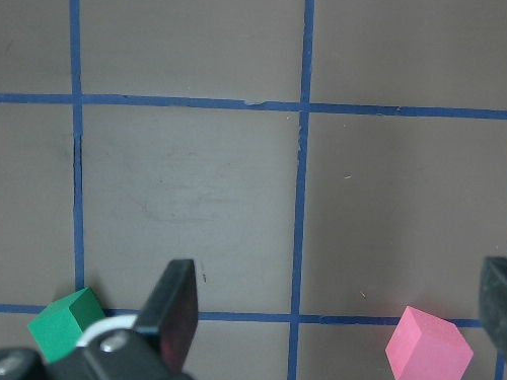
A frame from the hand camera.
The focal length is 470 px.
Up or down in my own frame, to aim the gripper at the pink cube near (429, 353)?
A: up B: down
B

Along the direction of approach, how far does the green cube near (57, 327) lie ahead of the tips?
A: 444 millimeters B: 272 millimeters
B

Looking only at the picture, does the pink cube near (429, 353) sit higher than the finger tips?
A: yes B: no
B

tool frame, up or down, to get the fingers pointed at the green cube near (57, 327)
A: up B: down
B

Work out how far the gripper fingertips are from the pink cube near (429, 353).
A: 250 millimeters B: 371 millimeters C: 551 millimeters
B

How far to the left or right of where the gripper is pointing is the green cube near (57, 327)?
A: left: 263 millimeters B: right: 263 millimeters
A

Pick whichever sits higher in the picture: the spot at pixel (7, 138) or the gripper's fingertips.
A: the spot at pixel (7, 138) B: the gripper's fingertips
A

